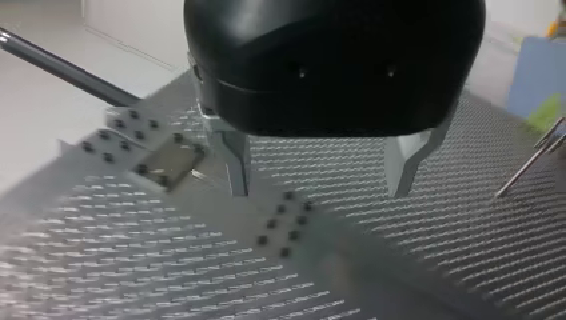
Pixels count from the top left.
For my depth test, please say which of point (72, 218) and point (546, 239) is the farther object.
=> point (546, 239)
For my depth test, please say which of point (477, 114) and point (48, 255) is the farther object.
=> point (477, 114)
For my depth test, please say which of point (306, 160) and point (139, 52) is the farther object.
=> point (139, 52)
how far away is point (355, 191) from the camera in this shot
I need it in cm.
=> 60.0 cm
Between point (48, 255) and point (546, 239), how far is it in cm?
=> 72.2 cm
